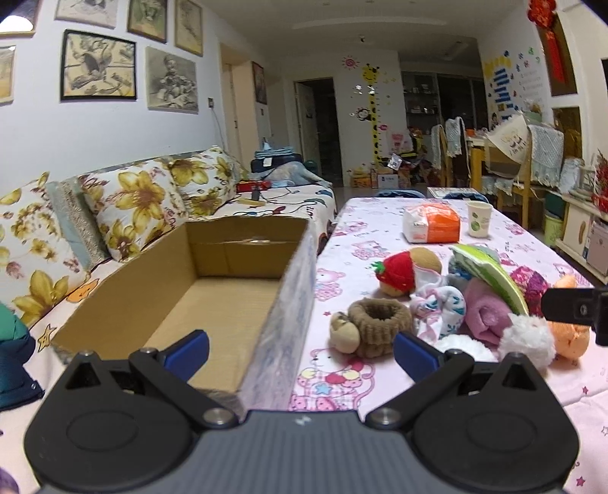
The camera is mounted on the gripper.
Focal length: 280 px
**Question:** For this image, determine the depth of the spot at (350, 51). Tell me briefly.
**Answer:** From the lens, the spot at (350, 51) is about 2724 millimeters away.

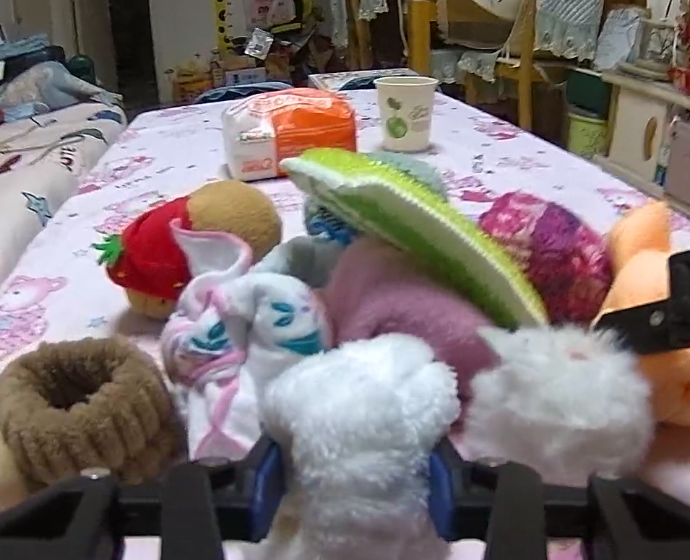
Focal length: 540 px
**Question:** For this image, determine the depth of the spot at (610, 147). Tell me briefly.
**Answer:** From the lens, the spot at (610, 147) is about 1386 millimeters away.

